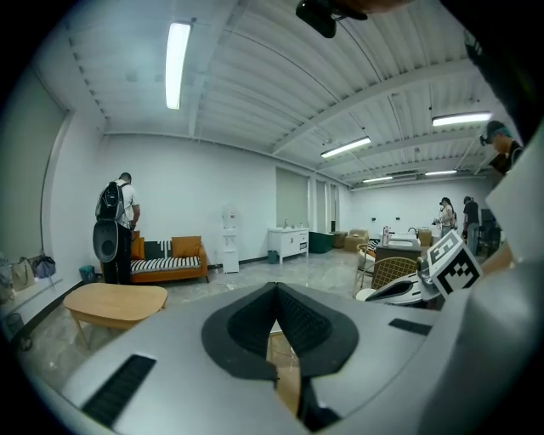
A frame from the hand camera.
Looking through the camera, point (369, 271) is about 1.3 m away.
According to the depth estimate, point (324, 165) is 3.9 m from the camera.
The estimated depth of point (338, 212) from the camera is 4.9 m.
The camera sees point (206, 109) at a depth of 1.6 m.
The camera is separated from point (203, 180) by 2.4 m.
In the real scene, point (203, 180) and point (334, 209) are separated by 4.7 m, point to point.
